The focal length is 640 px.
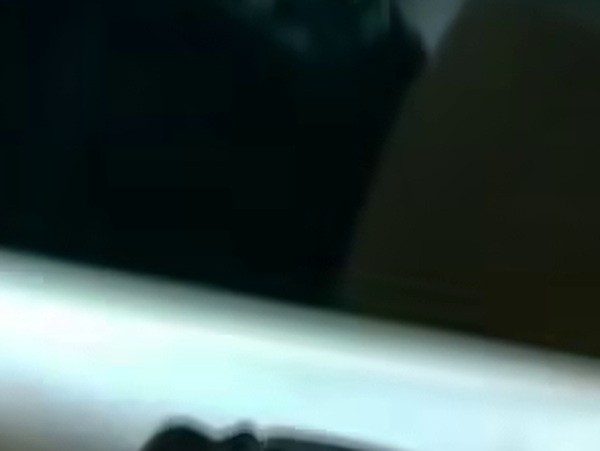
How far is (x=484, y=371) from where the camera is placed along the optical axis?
2.280 ft

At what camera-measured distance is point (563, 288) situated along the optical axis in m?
0.809

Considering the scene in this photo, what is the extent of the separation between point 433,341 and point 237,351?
256 mm

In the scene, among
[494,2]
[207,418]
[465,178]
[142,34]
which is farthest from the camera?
[465,178]

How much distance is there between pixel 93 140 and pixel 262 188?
0.518 ft

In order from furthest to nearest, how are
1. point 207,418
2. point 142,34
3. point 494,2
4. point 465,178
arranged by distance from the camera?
point 465,178
point 494,2
point 207,418
point 142,34

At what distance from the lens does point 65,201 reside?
0.519 meters

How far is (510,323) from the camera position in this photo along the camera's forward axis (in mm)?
804

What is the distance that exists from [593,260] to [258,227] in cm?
44.3

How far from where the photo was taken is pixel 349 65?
57.3 cm

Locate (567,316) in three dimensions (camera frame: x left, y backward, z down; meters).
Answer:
(-0.335, -0.837, 0.115)

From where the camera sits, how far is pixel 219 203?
0.575 meters

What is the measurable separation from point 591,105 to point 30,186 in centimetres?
56.2

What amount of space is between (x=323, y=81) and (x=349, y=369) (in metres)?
0.257

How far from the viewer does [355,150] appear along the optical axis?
609 mm

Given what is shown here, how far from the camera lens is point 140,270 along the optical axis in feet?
1.779

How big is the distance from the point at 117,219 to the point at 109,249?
0.093 ft

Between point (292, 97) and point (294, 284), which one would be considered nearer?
point (292, 97)

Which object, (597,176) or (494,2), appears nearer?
(494,2)

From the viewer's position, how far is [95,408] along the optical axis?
49.2 centimetres

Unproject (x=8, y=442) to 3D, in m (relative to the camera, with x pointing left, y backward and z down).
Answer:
(0.229, -0.474, 0.170)

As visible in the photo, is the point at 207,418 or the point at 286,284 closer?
the point at 207,418

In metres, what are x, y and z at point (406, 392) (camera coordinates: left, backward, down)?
(-0.102, -0.630, 0.163)
